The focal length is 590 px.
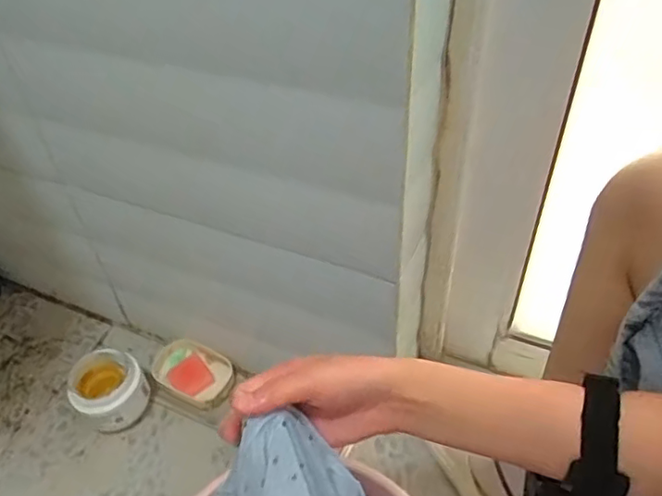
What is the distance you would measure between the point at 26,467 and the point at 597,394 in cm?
75.0

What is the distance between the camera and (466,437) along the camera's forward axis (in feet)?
1.348

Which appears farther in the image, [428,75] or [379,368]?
[428,75]

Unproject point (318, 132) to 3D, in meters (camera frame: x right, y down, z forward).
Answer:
(-0.011, -0.101, 0.517)

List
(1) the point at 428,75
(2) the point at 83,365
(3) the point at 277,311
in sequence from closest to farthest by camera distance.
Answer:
(1) the point at 428,75 → (3) the point at 277,311 → (2) the point at 83,365

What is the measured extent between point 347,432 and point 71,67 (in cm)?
44.7

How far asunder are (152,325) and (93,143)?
37.0 centimetres

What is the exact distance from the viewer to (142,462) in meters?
0.802

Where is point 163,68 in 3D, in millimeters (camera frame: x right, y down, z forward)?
(-154, -165, 533)

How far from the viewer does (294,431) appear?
409 millimetres

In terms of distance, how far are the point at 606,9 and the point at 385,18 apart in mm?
190

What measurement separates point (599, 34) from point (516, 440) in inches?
13.07

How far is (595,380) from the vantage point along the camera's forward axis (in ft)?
1.334

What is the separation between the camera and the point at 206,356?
90.3 centimetres

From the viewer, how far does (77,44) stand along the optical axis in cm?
55.6

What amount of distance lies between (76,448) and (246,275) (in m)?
0.374

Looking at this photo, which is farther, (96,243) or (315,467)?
(96,243)

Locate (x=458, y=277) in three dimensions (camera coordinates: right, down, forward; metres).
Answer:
(0.164, 0.038, 0.765)

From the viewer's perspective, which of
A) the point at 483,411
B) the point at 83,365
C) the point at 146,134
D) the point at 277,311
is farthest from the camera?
the point at 83,365

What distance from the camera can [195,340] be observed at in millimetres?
900

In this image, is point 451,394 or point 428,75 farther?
point 428,75

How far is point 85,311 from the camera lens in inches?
39.35

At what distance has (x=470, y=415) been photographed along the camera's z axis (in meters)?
0.408
